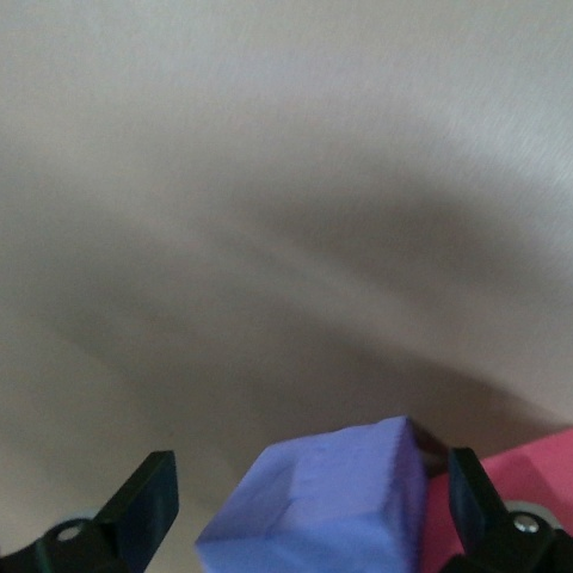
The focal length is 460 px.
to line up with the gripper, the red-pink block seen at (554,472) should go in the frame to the left.
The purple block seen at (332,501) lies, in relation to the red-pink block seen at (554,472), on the left side of it in the image.
